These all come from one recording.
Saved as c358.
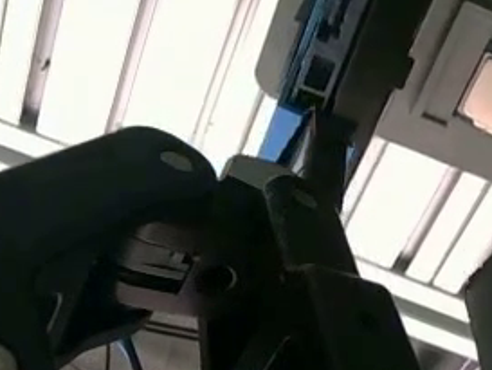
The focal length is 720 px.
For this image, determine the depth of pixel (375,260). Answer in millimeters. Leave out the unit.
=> 376
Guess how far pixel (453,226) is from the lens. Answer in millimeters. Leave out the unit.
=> 358
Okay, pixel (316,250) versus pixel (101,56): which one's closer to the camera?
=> pixel (316,250)
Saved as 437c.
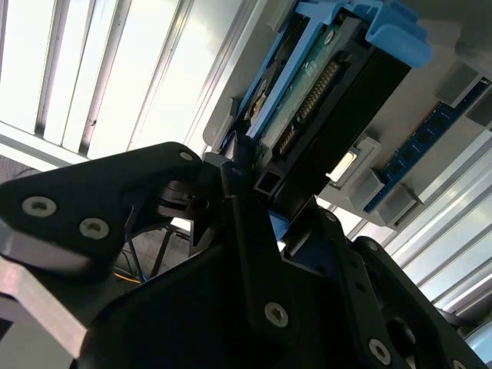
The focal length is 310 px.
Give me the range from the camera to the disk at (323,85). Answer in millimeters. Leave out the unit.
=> 95
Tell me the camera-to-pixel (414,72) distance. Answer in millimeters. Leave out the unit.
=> 230
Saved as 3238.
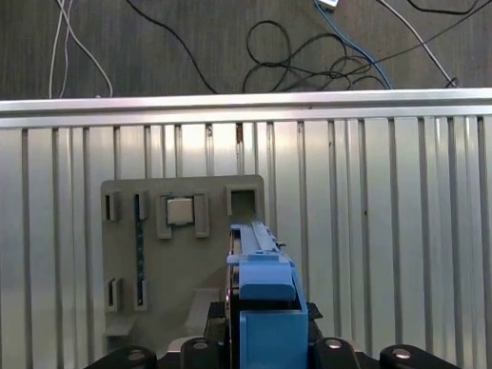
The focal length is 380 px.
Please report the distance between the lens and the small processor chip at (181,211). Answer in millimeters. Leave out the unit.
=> 471
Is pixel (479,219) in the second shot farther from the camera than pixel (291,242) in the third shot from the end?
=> Yes.
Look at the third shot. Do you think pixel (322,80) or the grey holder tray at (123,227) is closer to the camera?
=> grey holder tray at (123,227)
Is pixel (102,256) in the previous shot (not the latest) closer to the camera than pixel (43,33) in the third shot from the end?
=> Yes.
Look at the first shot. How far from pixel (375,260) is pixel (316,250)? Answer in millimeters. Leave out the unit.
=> 282
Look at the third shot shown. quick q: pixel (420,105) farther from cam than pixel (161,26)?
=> No.
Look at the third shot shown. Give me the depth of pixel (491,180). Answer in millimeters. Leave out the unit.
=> 505
